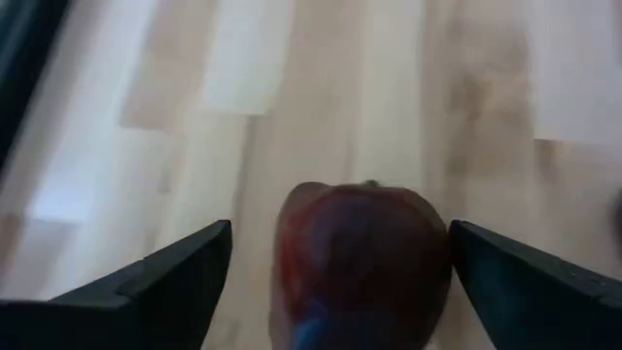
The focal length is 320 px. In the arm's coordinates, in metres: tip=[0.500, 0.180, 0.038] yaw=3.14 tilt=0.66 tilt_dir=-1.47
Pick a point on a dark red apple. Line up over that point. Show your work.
Dark red apple: pixel (364, 257)
Where the gripper would land: (342, 233)
Offset right in the image ≈ 0.006 m
Offset up in the image ≈ -0.009 m
Image right, in the arm's axes = (cos(yaw), sin(yaw)) = (cos(3.14), sin(3.14)) = (-1.000, 0.002)
Image up, in the arm's axes = (-sin(yaw), cos(yaw)) = (-0.002, -1.000)
Move = offset right * image right + offset up * image up = 0.006 * (-1.000, 0.002) + (-0.009) * (-0.002, -1.000) = (-0.006, 0.009) m
Goal = tip + move = (0.500, 0.180) + (-0.006, 0.009) = (0.494, 0.189) m
Distance to move = sqrt((-0.006)^2 + 0.009^2) = 0.011 m
Already lined up (within 0.02 m)? 0.011 < 0.02, so yes
